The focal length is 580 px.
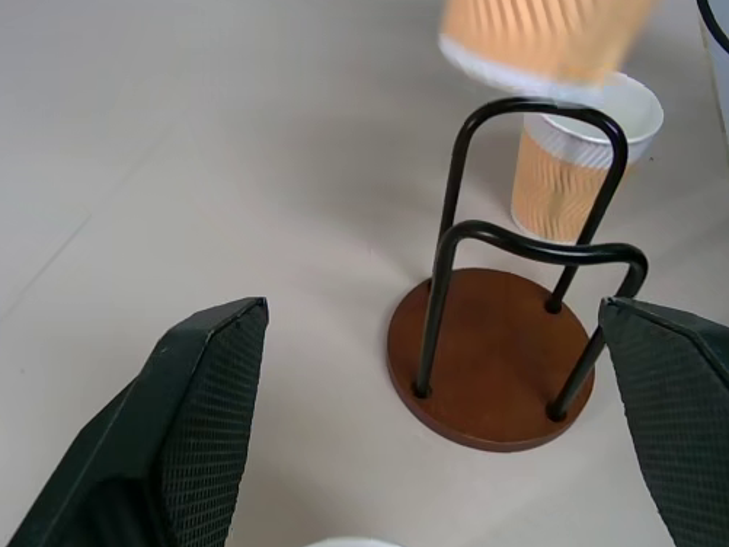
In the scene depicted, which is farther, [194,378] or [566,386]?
[566,386]

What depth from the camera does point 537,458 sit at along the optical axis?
0.261 metres

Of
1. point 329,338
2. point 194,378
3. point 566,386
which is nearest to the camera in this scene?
point 194,378

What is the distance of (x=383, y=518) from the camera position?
0.243 m

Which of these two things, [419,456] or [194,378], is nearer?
[194,378]

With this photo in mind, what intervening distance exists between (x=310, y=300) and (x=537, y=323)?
4.78 inches

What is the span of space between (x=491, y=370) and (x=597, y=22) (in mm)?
172

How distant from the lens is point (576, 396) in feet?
0.899

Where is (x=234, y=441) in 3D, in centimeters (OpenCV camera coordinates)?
(-1.9, 2.5, 8.4)

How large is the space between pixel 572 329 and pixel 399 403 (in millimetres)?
100

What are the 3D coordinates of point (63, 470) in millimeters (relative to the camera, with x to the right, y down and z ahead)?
(-32, 21, 61)

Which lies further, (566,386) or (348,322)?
(348,322)

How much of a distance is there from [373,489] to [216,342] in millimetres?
193

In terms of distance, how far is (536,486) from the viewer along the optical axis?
0.253m

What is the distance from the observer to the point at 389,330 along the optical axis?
29.7 centimetres

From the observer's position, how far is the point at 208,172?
14.97 inches

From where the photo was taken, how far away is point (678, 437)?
3.05 inches

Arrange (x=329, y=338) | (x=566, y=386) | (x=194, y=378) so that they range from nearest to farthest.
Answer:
1. (x=194, y=378)
2. (x=566, y=386)
3. (x=329, y=338)

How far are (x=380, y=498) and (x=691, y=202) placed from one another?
0.935ft

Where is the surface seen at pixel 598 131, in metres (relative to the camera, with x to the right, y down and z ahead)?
(0.121, -0.073, 0.292)

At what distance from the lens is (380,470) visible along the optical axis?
25.6 centimetres

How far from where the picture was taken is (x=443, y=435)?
0.871 feet

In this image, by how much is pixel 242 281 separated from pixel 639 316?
0.257 meters
